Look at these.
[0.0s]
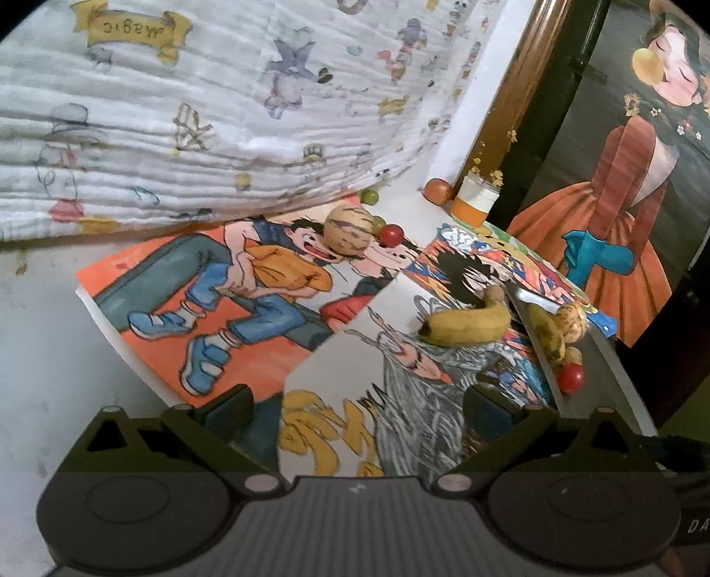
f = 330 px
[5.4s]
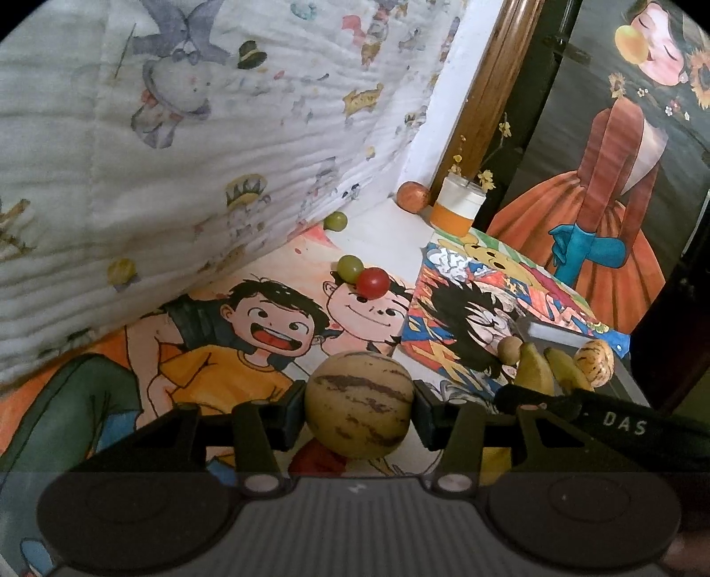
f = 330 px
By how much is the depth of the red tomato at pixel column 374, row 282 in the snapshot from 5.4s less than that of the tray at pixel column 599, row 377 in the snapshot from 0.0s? 52 mm
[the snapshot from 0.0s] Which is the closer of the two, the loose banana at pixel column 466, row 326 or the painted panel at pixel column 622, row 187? The loose banana
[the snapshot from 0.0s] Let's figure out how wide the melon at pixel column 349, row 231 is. 49 mm
